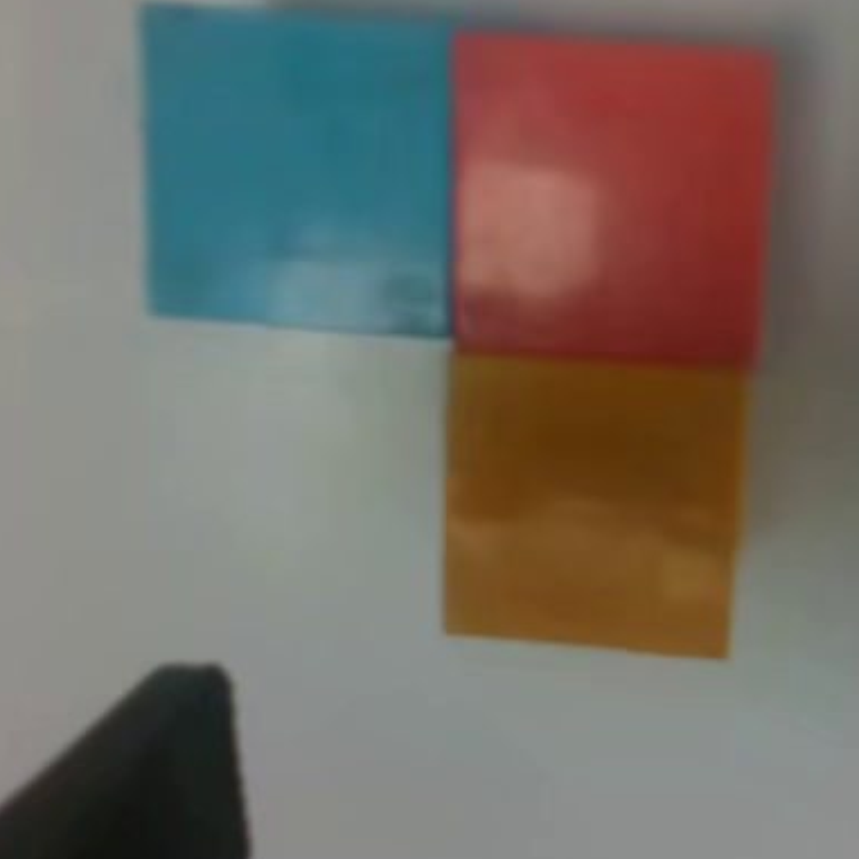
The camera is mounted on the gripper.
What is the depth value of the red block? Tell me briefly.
Estimated at 7.0in.
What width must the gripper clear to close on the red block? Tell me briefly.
Around 1.6in, I'd say.
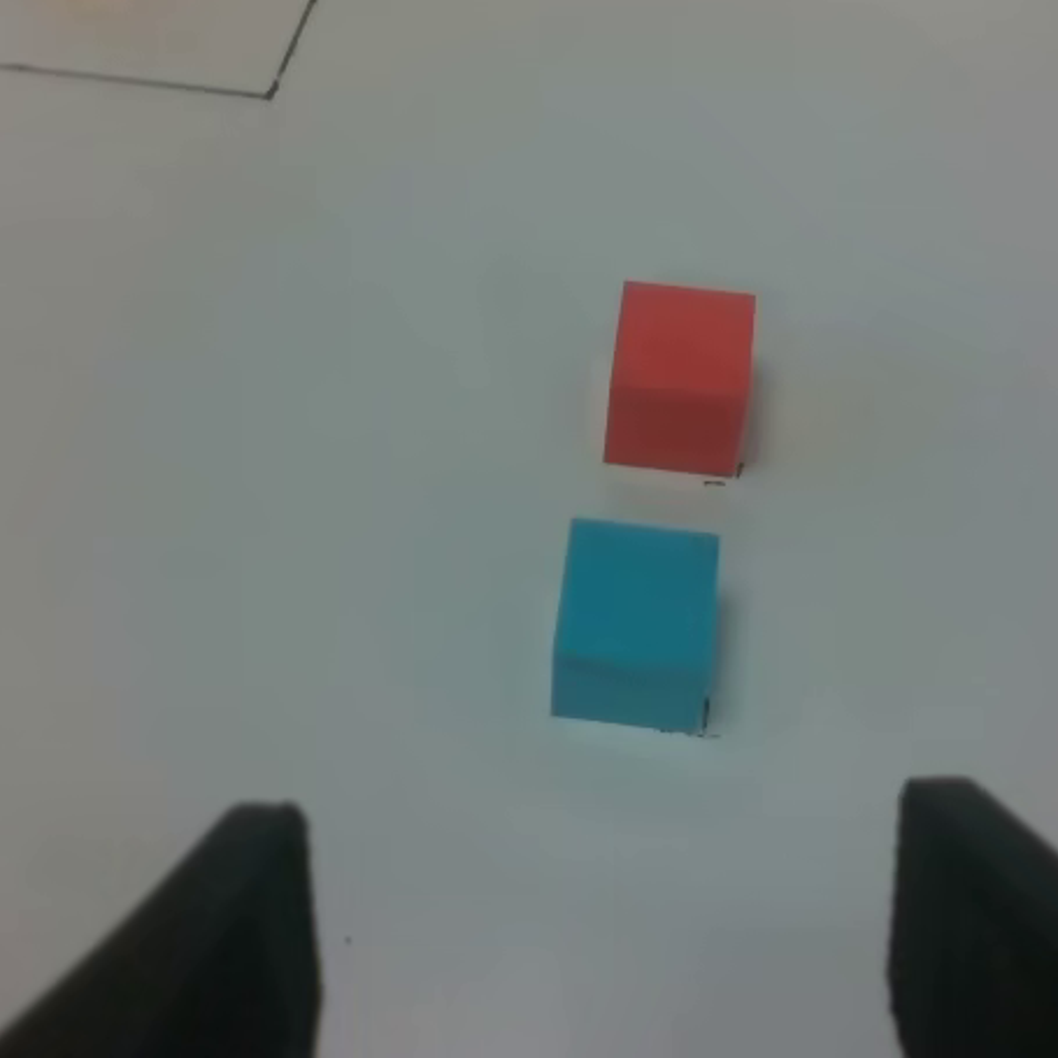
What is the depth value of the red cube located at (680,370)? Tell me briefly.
Estimated at 16.2in.
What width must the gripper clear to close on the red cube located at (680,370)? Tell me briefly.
Around 1.6in, I'd say.
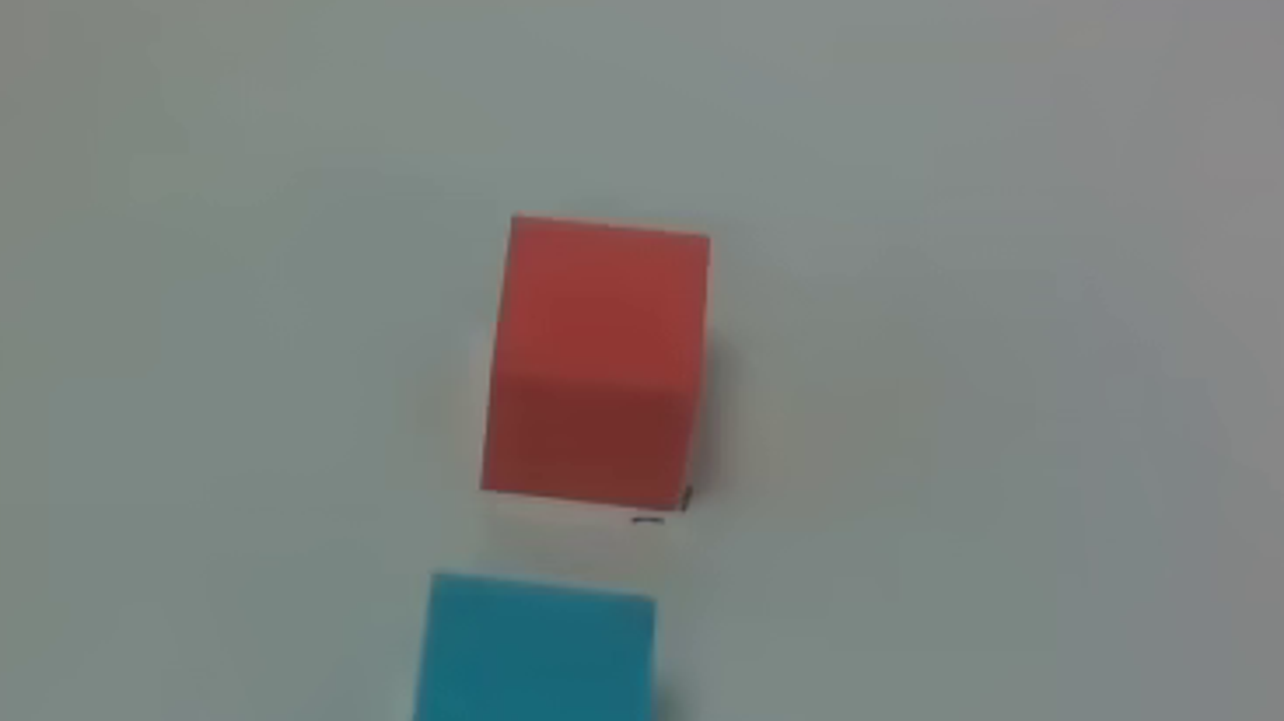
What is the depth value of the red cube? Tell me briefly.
Estimated at 16.1in.
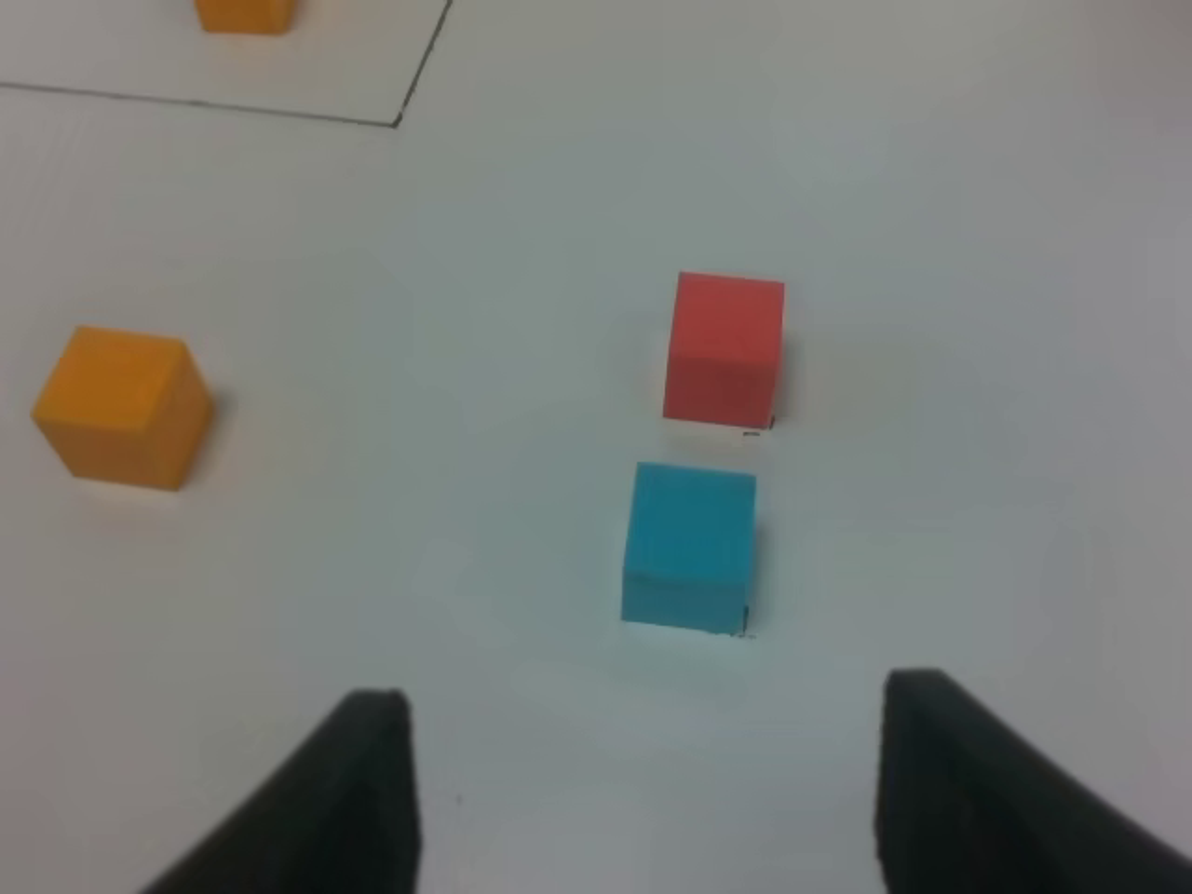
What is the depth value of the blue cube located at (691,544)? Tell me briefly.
Estimated at 14.5in.
